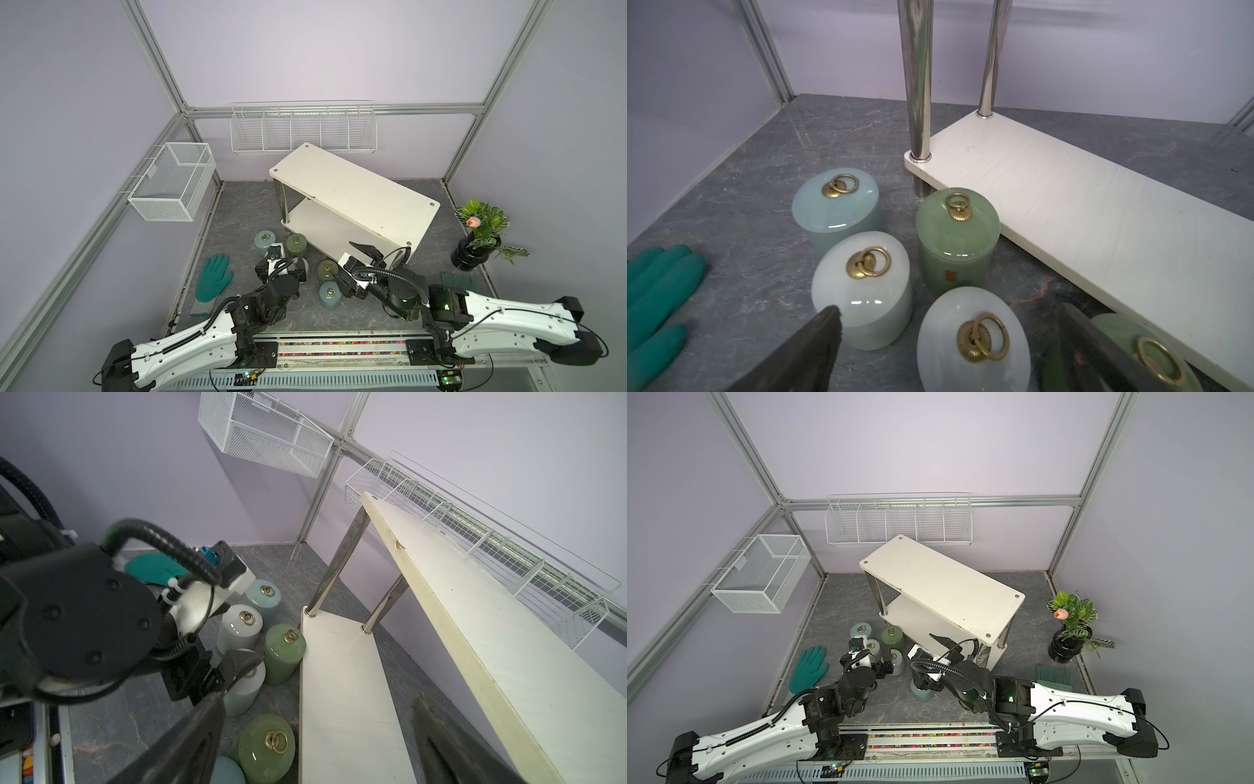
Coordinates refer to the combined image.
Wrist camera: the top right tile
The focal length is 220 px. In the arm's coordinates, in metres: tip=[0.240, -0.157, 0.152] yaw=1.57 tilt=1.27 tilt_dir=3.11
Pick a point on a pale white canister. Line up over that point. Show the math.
Pale white canister: at (865, 286)
Spot straight below the gripper: (936, 352)
Error right in the image ≈ -0.052 m
Error up in the image ≈ 0.037 m
Image right, in the arm's axes = (cos(yaw), sin(yaw)) = (cos(1.57), sin(1.57)) = (0.001, 1.000)
Image up, in the arm's axes = (-sin(yaw), cos(yaw)) = (-1.000, 0.001)
Move = error right × image right + error up × image up = -0.052 × (0.001, 1.000) + 0.037 × (-1.000, 0.001) = (-0.037, -0.052) m
New position = tip + move = (0.240, -0.157) + (-0.037, -0.052) = (0.203, -0.209) m
Length of the move = √((-0.037)² + (-0.052)²) = 0.064 m
Already lined up (within 0.02 m)? 0.064 ≥ 0.02, so no
